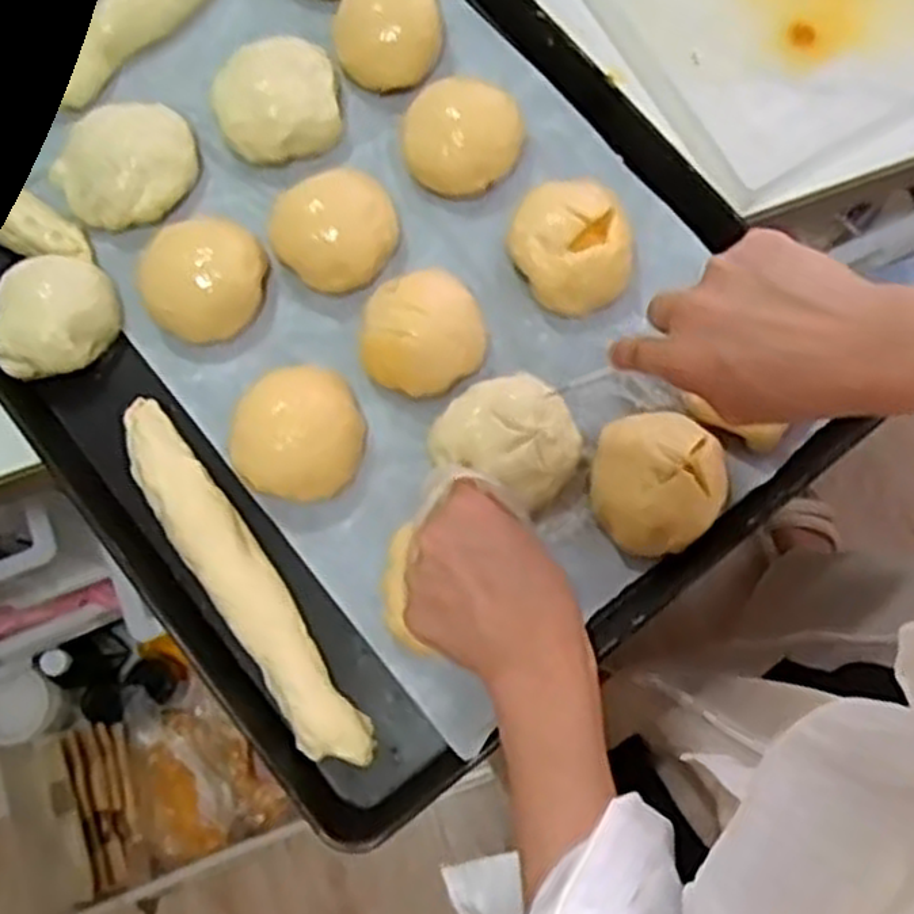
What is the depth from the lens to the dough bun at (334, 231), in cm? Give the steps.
Edge pixels: (267, 230), (400, 230)
Real size parallel to the image plane ≈ 7.9 cm
Size in pixels = 400 - 267 = 133 px
Focal length ≈ 970 px
Depth = focal length * real size / size in pixels = 970 * 7.9 / 133 = 57.6 cm
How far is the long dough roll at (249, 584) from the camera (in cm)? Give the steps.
Edge pixels: (129, 405), (354, 765)
Real size parallel to the image plane ≈ 23.7 cm
Size in pixels = sqrt((354 - 129)^2 + (765 - 405)^2) = 425 px
Depth = focal length * real size / size in pixels = 970 * 23.7 / 425 = 54.1 cm
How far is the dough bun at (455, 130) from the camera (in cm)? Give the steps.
Edge pixels: (401, 137), (525, 137)
Real size parallel to the image plane ≈ 7.6 cm
Size in pixels = 525 - 401 = 124 px
Depth = focal length * real size / size in pixels = 970 * 7.6 / 124 = 59.5 cm
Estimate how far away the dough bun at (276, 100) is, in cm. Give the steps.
Edge pixels: (210, 98), (339, 98)
Real size parallel to the image plane ≈ 7.9 cm
Size in pixels = 339 - 210 = 129 px
Depth = focal length * real size / size in pixels = 970 * 7.9 / 129 = 59.4 cm
